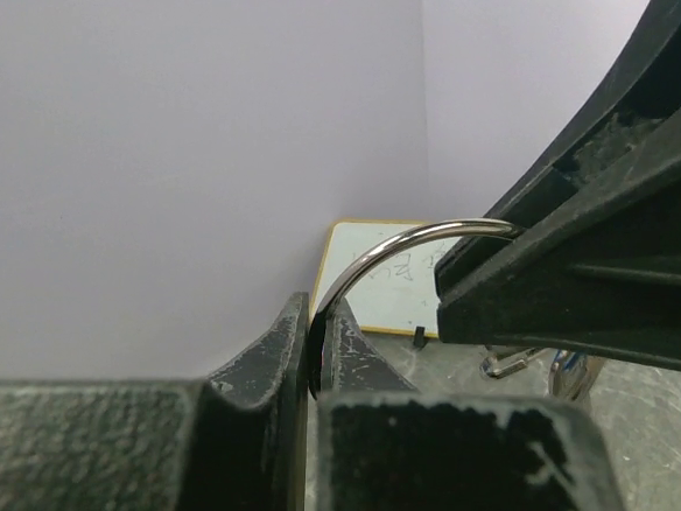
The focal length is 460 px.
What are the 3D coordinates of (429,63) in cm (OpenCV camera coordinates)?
(16.8, -36.2, 85.5)

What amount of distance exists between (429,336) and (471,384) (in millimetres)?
100

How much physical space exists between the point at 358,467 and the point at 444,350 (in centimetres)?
68.2

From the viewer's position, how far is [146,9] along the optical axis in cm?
54.1

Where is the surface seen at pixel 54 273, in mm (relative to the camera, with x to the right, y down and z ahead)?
(-345, 22, 547)

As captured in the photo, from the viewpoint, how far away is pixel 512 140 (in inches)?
31.09

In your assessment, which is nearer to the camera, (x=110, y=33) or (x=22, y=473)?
(x=22, y=473)

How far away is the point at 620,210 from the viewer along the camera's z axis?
92 millimetres

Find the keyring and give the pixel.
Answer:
(378, 253)

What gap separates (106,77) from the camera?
1.742 feet

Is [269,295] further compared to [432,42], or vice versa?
[432,42]

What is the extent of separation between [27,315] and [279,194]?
37.6 centimetres

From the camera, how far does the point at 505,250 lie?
111 millimetres

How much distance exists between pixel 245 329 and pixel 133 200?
0.922ft

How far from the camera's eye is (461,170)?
88.8 centimetres

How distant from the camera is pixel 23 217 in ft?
1.677

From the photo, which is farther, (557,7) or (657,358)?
(557,7)

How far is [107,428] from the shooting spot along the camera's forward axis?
0.031 m
